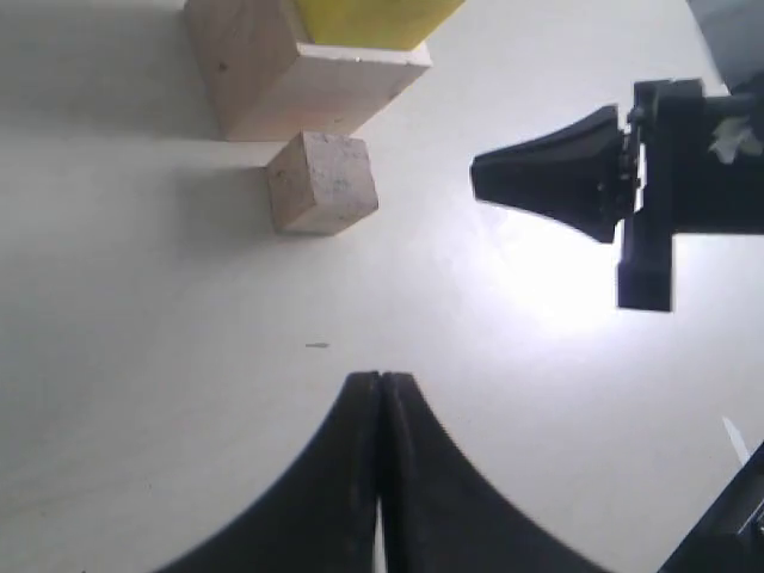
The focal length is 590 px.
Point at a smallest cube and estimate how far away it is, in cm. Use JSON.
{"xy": [322, 188], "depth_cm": 27.7}
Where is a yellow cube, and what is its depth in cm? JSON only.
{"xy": [388, 24], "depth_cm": 25.3}
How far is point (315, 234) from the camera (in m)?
0.315
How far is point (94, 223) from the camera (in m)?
0.250
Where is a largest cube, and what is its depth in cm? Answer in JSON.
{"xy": [277, 86], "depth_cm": 26.1}
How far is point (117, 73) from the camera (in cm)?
27.8
